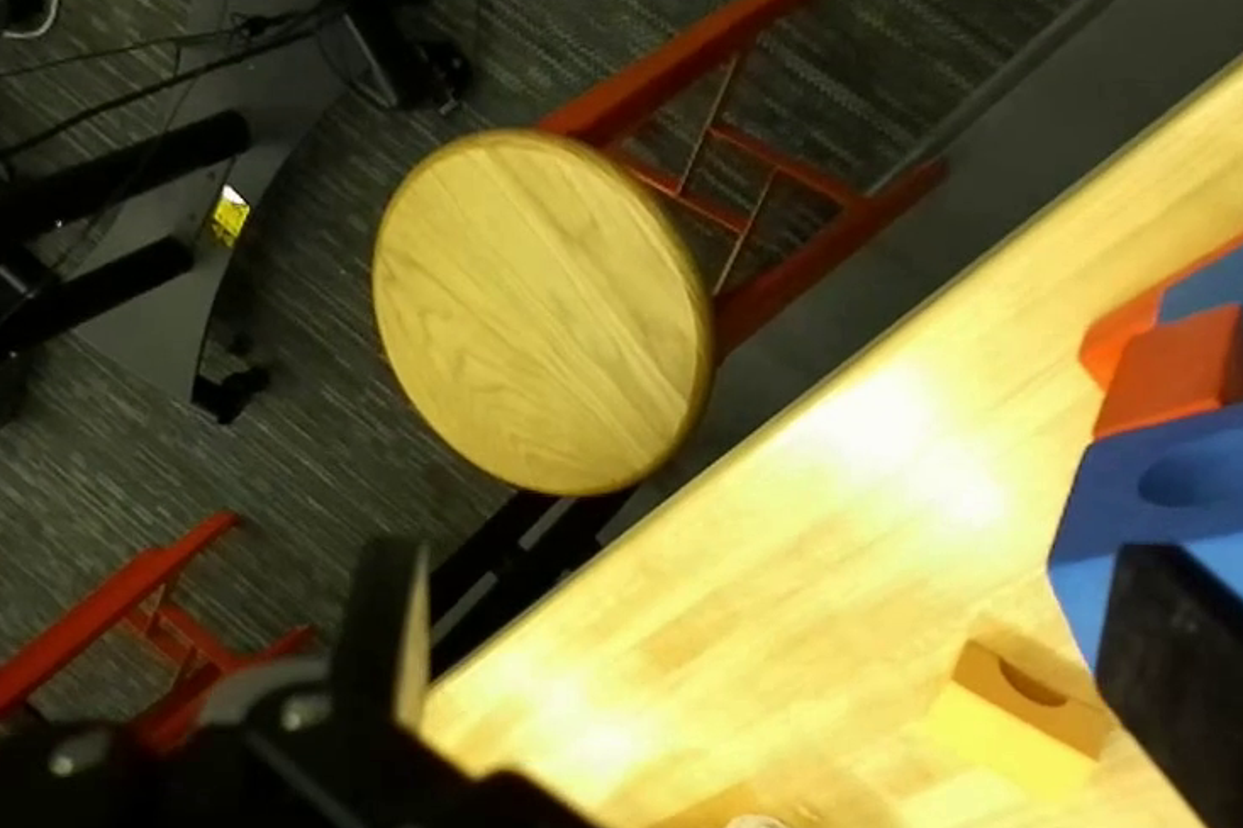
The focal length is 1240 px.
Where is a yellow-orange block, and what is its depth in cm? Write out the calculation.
Location: (1033, 732)
Endpoints: (994, 769), (1042, 683)
Size in pixels = sqrt((1042 - 994)**2 + (769 - 683)**2) = 98 px
Physical size ~ 5.1 cm
Depth = focal length * physical size / size in pixels = 1240 * 5.1 / 98 = 64.5 cm
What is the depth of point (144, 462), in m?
2.553
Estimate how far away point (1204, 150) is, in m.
0.493
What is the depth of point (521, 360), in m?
1.115
